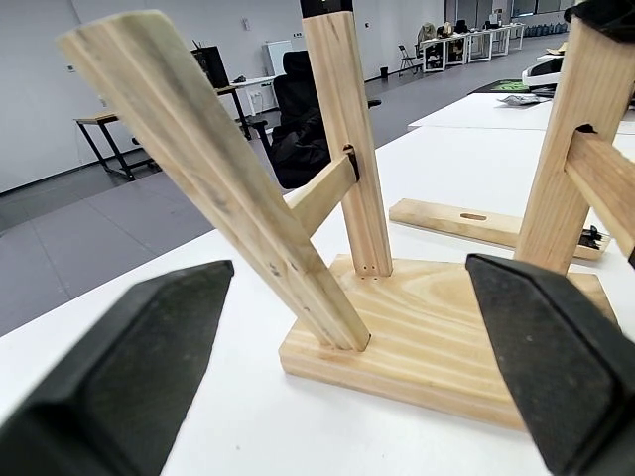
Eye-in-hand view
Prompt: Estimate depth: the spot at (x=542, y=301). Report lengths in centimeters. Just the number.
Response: 6.3

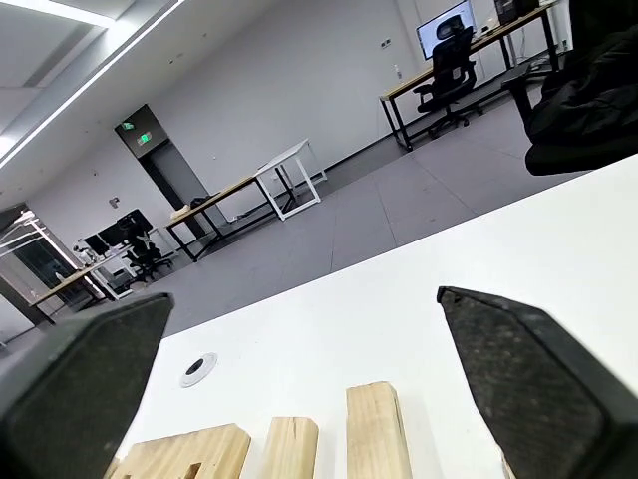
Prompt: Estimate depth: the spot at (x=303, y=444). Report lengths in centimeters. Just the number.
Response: 21.3

